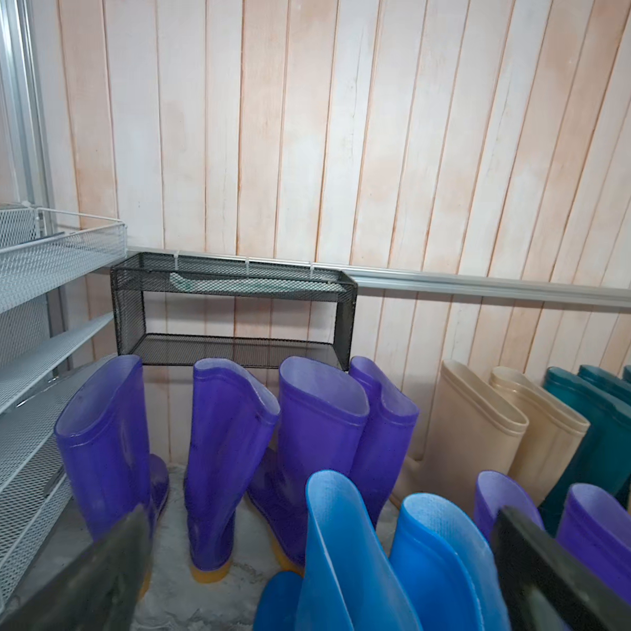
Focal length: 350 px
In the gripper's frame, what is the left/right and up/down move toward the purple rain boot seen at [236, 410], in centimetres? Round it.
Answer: To line the gripper up with the purple rain boot seen at [236, 410] in its own frame, it should move 11 centimetres left and 22 centimetres down.
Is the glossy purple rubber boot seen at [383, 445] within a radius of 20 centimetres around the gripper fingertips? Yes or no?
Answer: No.
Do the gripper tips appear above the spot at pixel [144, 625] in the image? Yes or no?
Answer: Yes.
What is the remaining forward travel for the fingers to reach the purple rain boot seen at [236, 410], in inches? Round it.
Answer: It's 12 inches.
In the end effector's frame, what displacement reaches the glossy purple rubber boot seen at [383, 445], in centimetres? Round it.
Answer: Go 8 centimetres right, 23 centimetres down and 26 centimetres forward.
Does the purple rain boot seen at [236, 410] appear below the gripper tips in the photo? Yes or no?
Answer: No.
